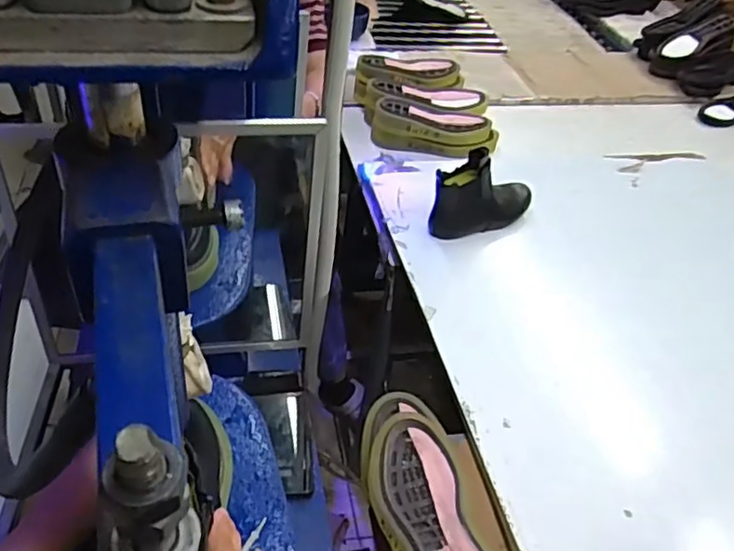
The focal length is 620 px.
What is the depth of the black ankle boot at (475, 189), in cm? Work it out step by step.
Edge pixels: (435, 194), (531, 194)
Actual size: about 17.5 cm
Size in the image = 531 - 435 = 96 px
Depth = focal length * actual size / size in the image = 620 * 17.5 / 96 = 113.0 cm
